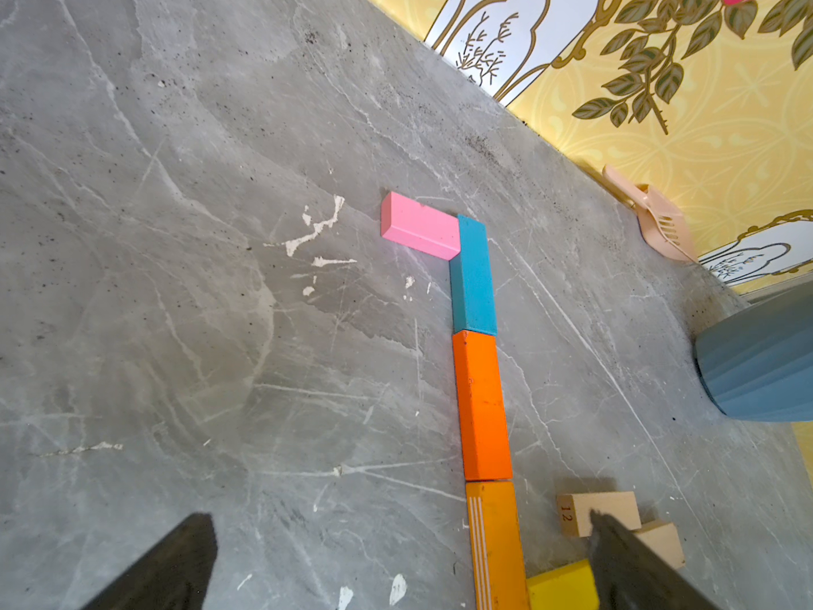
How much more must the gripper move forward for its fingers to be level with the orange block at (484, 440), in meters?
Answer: 0.120m.
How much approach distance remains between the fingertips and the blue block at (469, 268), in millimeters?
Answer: Around 207mm forward.
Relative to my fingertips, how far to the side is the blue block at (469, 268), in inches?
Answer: 2.2in right or so.
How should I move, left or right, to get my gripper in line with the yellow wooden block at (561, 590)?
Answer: Right, judging by the image.
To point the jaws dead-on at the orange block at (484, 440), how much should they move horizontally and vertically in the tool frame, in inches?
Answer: Shift 2.2in right and 3.3in down.
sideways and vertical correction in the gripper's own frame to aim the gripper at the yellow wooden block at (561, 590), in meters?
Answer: Move the gripper 0.101m right and 0.155m down.
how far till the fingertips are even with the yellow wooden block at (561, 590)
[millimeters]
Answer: Estimated 76mm.
